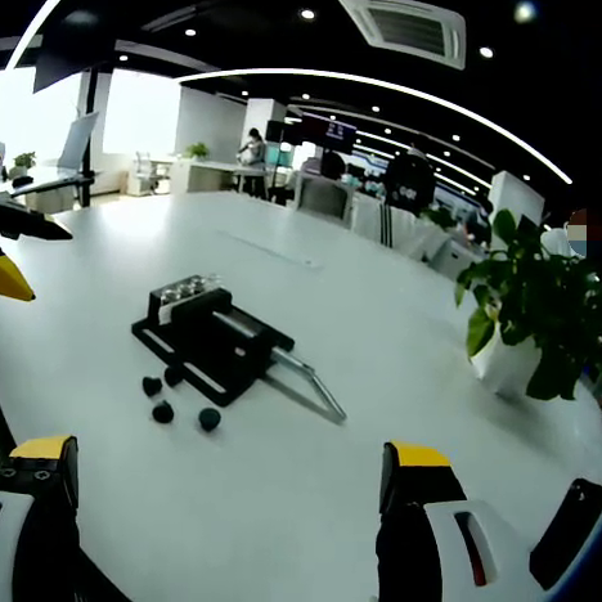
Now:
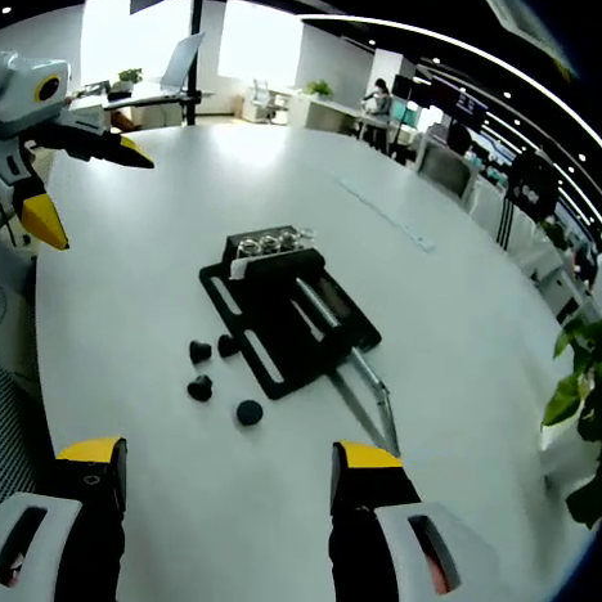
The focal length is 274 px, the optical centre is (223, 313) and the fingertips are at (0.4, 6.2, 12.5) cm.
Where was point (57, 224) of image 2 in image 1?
[22, 279]
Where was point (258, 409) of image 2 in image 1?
[216, 414]
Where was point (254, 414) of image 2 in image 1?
[213, 419]
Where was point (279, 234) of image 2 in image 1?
[190, 282]
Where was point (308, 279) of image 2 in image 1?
[222, 311]
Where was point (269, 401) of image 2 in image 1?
[221, 408]
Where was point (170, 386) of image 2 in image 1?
[135, 418]
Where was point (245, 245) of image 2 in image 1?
[166, 294]
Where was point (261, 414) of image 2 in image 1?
[219, 418]
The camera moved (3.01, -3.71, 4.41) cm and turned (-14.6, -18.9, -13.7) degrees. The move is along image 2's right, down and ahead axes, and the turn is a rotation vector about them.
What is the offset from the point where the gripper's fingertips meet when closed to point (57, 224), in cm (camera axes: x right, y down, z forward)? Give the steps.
Match in image 1: (22, 279)
Lens distortion: too large to triangulate
Estimated depth ≈ 16.6 cm
Right of the camera ≈ -12.1 cm
Down from the camera ≈ -6.5 cm
Offset = (right, down, depth) − fingertips = (-12.1, -6.5, 16.6) − (0.4, 6.2, 12.5) = (-12.5, -12.7, 4.1) cm
Between the fingers? no
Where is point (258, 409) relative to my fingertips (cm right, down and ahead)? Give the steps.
Match in image 1: (216, 414)
Lens distortion: small
Without the rotation = (216, 414) rotated by (14.6, 18.9, 13.7) degrees = (291, 349)
Disparity in y = 349 − 409 = -60 px
Pixels from centre = 349 − 313 = 36 px
Depth = (focal length × move down − pixels from centre × move ahead) ÷ disparity = (274 × (-3.71) − 36 × 4.41) ÷ (-60) = (-1016.54 − 158.76) ÷ (-60) = -1175.3 ÷ (-60) = 19.6 cm
Right of the camera ≈ 2.6 cm
Down from the camera ≈ 7.2 cm
Offset = (right, down, depth) − fingertips = (2.6, 7.2, 19.6) − (0.4, 6.2, 12.5) = (2.2, 1.0, 7.1) cm
Between the fingers? no
